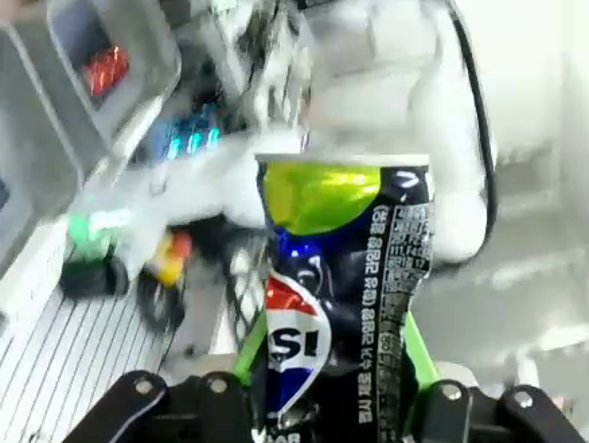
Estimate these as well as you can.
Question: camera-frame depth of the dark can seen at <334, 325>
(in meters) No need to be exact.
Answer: The dark can seen at <334, 325> sits about 0.12 m away.

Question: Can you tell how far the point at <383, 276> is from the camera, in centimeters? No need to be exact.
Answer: The depth is 12 cm.

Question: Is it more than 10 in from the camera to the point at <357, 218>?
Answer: No

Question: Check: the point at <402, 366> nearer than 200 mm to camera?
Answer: Yes

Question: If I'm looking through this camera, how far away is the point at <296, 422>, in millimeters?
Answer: Close to 129 mm.

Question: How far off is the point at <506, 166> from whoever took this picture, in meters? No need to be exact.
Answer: Looks like 3.14 m.

